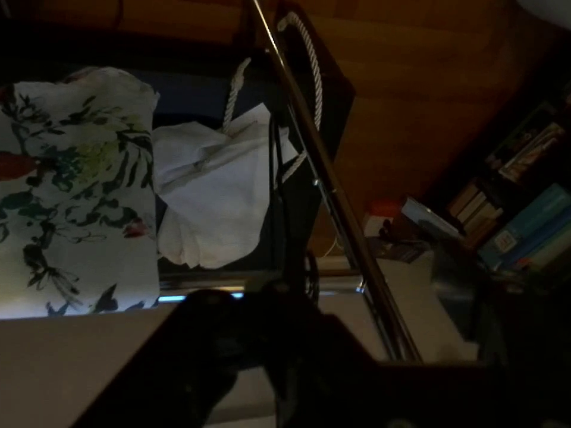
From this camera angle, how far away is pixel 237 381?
120.8 centimetres

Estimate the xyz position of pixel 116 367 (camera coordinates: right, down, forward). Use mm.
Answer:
(-463, 421, 1203)

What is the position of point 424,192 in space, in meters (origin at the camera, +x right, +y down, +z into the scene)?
(0.519, -0.079, 1.620)

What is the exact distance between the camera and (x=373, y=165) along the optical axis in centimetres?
145.0

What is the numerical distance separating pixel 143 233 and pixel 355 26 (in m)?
0.950

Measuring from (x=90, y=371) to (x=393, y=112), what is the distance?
1.134m

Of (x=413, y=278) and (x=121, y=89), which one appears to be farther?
(x=413, y=278)

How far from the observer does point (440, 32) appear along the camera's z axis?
116.2cm

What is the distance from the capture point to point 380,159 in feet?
4.717

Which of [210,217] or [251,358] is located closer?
[251,358]

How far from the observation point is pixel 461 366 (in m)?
0.096

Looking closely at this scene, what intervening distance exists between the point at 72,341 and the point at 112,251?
1.098 meters

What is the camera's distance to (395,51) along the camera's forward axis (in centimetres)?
117.4

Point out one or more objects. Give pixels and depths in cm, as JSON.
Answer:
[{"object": "white bag", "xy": [215, 190], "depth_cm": 70.9}]

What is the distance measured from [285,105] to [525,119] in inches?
39.57

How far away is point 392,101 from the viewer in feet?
4.223

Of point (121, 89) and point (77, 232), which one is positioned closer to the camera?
point (77, 232)

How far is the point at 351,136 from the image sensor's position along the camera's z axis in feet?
4.410
